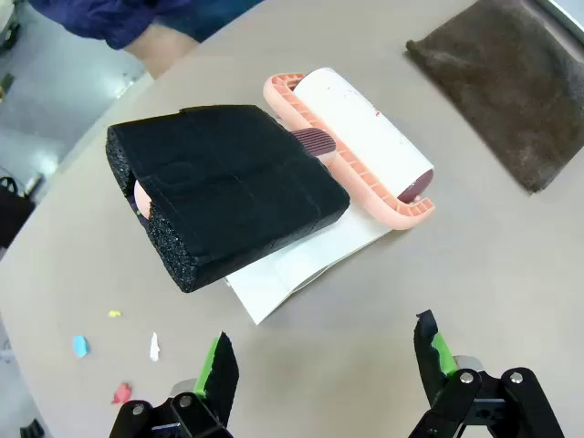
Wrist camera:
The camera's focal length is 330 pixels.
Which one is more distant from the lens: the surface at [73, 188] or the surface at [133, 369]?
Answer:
surface at [73, 188]
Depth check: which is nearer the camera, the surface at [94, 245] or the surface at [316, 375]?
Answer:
surface at [316, 375]
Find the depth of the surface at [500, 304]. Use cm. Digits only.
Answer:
21.1
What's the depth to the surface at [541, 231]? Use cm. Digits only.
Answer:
21.2
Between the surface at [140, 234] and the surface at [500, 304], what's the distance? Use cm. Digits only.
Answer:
30.5
